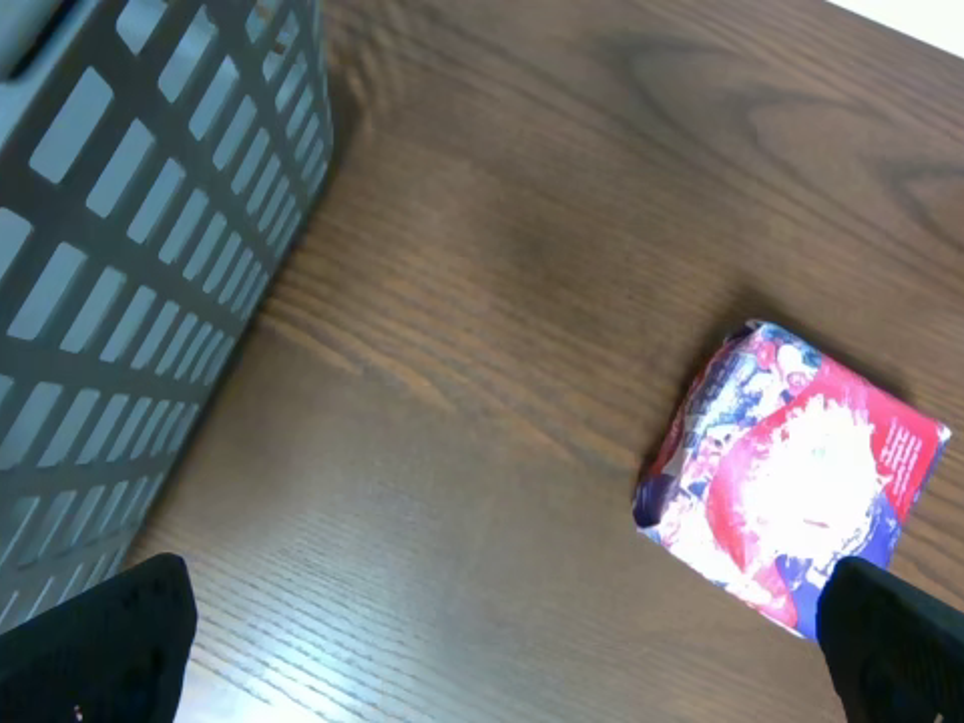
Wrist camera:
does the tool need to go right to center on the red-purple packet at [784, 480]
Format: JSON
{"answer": true}

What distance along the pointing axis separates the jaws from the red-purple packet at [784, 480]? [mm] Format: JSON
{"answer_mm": 193}

